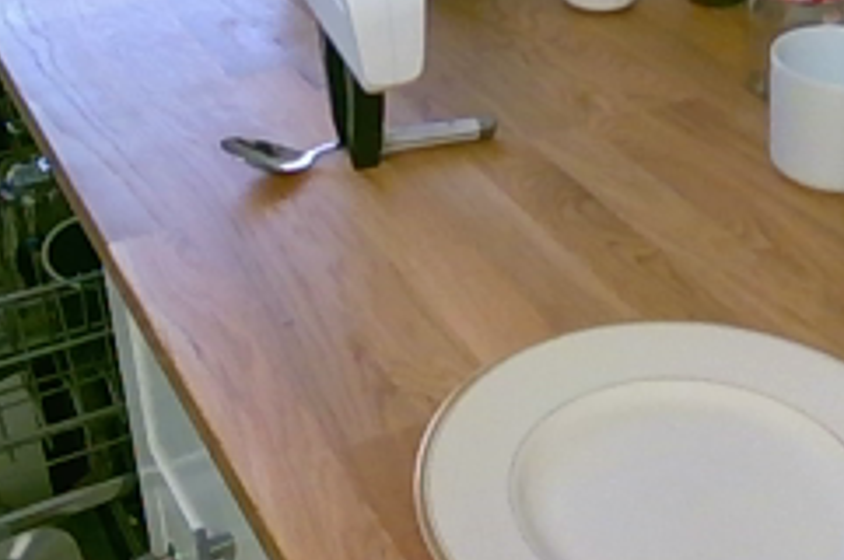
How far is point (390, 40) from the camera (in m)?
0.788
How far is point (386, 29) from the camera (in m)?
0.785
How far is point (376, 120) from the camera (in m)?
0.887
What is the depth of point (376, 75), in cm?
79.6
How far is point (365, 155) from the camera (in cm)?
90.4
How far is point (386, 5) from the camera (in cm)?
77.9
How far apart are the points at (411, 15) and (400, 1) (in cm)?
1.1
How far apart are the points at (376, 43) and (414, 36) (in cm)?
2.3
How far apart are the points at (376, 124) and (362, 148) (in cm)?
2.1
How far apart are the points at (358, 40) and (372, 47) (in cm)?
1.0
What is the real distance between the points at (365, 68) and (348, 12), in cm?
3.5
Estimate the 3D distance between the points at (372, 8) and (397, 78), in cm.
4.6
